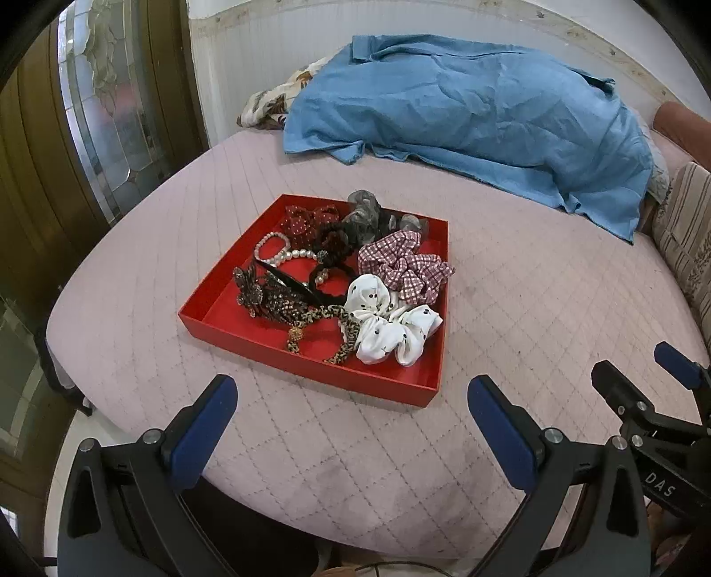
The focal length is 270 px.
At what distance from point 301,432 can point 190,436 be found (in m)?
0.143

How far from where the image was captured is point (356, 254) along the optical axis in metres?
0.309

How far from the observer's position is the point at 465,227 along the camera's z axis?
15.13 inches

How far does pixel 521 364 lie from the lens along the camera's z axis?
0.232 m

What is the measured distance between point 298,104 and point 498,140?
19.40 inches

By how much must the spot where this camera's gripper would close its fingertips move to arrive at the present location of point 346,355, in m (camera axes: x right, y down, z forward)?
(-0.006, 0.014, 0.096)

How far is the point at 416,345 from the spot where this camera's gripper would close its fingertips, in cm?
8.8

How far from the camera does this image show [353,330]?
0.230 metres

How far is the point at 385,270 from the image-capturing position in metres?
0.248

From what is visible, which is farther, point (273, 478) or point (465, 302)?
point (465, 302)

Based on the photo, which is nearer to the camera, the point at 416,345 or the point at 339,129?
the point at 416,345

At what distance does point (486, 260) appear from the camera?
338 millimetres

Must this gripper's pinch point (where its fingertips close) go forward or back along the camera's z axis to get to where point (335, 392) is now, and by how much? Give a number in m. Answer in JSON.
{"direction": "forward", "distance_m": 0.085}

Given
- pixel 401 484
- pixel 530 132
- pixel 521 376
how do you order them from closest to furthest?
pixel 401 484, pixel 521 376, pixel 530 132

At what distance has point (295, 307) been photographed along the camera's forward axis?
0.764ft

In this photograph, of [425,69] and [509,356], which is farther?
[425,69]

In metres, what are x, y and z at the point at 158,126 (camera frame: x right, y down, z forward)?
(-0.746, -0.655, 0.688)

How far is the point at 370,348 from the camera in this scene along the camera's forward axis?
0.682ft

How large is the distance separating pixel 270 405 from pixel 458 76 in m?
0.777

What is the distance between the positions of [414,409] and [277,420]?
112 mm

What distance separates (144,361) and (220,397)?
219 millimetres

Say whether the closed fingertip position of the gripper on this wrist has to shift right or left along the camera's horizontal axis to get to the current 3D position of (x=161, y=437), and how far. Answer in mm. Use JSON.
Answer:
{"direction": "left", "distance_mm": 58}

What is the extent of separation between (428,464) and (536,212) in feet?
1.651

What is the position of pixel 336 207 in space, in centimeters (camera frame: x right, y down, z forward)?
(-2.3, -12.1, 35.4)

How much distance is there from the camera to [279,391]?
214 millimetres

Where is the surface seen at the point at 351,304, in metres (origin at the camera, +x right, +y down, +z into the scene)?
(-0.001, 0.006, 0.242)

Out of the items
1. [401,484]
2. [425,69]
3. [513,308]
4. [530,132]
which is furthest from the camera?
[425,69]
